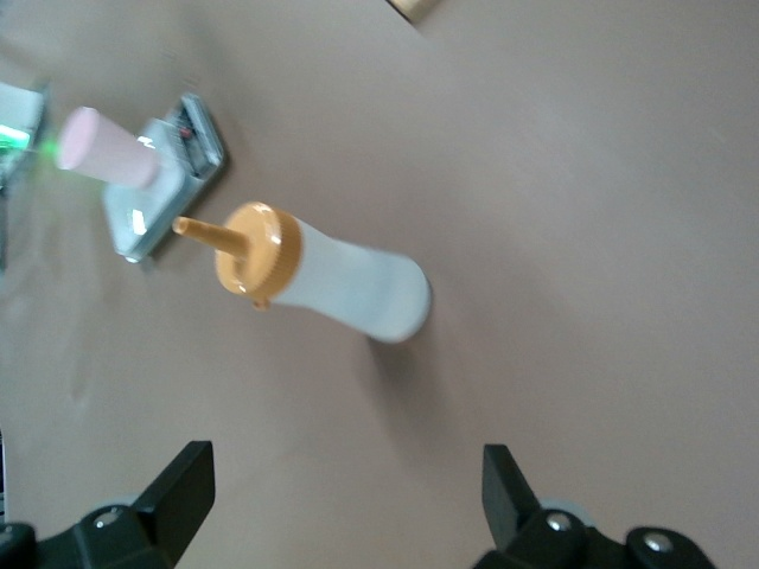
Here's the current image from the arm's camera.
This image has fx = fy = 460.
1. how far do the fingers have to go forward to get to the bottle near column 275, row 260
about 8.4 centimetres
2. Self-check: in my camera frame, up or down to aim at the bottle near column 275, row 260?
up
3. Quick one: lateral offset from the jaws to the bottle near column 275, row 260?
left 4.4 centimetres
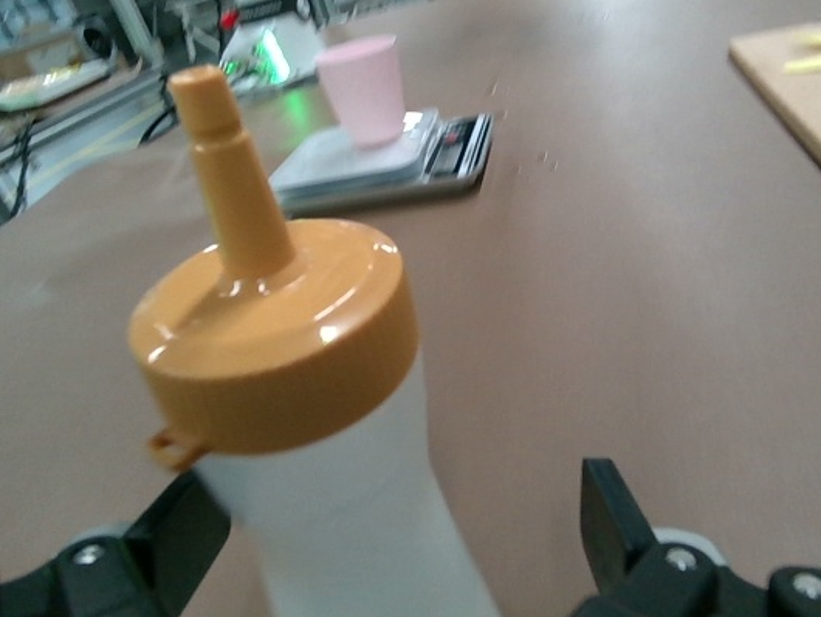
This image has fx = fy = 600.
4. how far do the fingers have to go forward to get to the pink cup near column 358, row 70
about 36.9 centimetres
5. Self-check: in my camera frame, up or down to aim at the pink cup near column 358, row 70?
up
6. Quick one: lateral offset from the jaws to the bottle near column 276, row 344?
left 1.7 centimetres
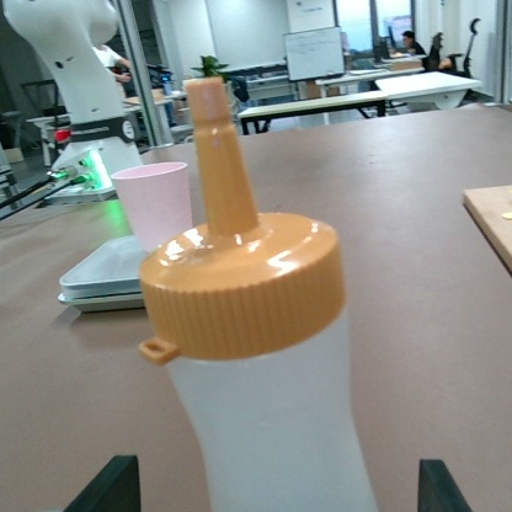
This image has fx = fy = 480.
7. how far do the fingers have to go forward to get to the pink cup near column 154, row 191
about 31.8 centimetres
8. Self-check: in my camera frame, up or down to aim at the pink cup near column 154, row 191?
up
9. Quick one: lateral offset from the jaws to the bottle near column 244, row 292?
left 0.4 centimetres
